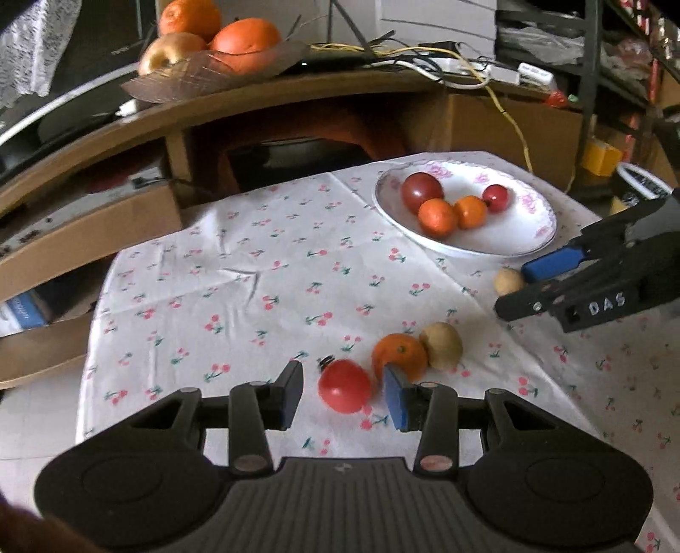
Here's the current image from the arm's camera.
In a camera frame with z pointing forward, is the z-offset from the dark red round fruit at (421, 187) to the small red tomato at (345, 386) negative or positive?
negative
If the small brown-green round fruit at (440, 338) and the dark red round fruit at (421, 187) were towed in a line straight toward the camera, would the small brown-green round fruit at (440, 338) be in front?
yes
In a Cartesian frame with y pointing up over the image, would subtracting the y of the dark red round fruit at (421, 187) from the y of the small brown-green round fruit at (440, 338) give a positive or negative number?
negative
